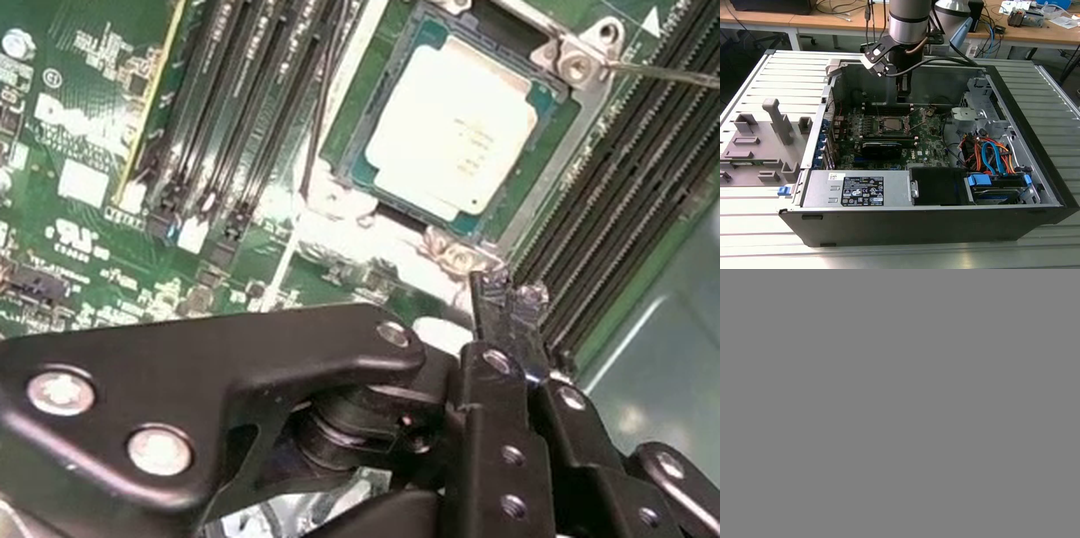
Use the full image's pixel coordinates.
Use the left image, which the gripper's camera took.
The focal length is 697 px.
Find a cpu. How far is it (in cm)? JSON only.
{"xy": [459, 131], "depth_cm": 20.8}
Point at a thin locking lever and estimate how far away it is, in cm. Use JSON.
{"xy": [680, 78], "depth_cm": 16.8}
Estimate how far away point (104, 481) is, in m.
0.07
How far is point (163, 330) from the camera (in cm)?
8.9
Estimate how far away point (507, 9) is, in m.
0.20
